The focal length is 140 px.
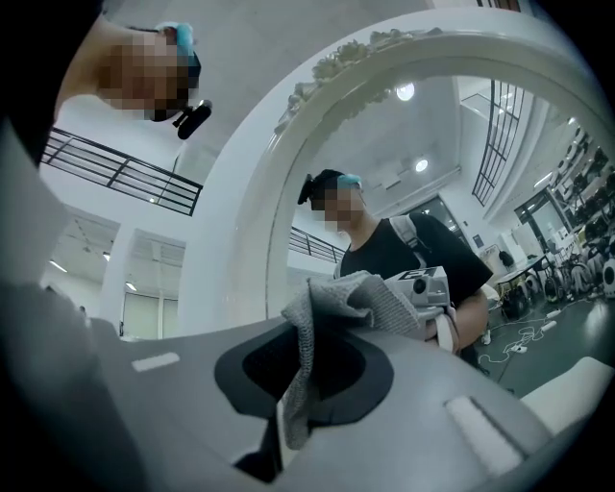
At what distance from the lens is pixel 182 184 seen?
2096 mm

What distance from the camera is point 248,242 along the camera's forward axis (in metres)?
0.162

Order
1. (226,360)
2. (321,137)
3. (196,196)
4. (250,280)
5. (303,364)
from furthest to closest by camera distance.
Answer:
(196,196) → (321,137) → (250,280) → (303,364) → (226,360)

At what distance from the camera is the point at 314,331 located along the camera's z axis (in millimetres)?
92

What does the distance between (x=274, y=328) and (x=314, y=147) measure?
0.237 m

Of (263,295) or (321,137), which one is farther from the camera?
(321,137)

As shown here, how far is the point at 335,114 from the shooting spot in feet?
0.601

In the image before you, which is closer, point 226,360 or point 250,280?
point 226,360

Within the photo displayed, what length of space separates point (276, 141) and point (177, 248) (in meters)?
2.629

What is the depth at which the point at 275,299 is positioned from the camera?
0.163m

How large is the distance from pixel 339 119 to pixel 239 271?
0.267 metres

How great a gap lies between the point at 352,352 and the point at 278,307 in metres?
0.115

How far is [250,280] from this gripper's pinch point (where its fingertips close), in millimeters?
77

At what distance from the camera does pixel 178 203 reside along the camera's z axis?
1.947 metres

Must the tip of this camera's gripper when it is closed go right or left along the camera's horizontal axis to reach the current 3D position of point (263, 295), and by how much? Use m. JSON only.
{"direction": "left", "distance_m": 0.046}

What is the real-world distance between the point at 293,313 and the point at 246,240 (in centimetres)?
10.9

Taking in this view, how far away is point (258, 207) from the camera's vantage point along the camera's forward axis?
0.171 m

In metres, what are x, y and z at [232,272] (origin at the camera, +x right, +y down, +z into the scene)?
(-0.090, 0.033, 0.154)

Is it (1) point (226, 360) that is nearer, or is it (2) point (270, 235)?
(1) point (226, 360)

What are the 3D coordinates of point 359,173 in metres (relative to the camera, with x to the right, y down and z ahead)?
(1.485, -2.128, 4.019)

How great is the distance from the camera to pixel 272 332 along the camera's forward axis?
0.249ft

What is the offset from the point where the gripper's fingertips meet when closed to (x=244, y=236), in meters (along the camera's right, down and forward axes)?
(-0.071, -0.061, 0.056)

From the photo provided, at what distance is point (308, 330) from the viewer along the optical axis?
88mm

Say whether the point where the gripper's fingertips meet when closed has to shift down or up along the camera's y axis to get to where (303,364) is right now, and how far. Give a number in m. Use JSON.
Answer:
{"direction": "down", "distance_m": 0.035}

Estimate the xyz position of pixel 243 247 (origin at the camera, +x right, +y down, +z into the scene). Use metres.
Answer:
(-0.078, 0.004, 0.160)

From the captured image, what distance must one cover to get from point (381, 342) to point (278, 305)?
0.125 m

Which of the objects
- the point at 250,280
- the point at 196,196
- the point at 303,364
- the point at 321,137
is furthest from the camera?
the point at 196,196
